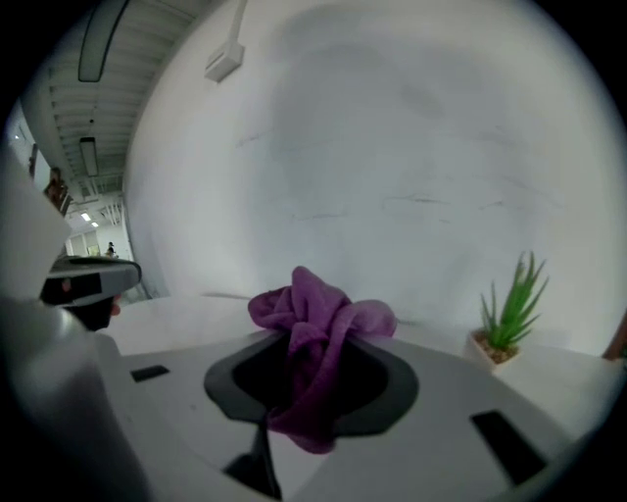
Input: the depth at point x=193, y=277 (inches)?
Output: About 17 inches from the camera.
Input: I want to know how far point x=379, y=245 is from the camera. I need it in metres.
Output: I'd estimate 0.18 metres.
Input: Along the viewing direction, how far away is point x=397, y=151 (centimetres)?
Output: Estimated at 14 centimetres.
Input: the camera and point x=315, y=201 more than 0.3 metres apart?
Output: No
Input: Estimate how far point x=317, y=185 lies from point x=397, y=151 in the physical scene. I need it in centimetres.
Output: That's roughly 11 centimetres.
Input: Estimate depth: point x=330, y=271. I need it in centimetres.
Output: 22 centimetres from the camera.
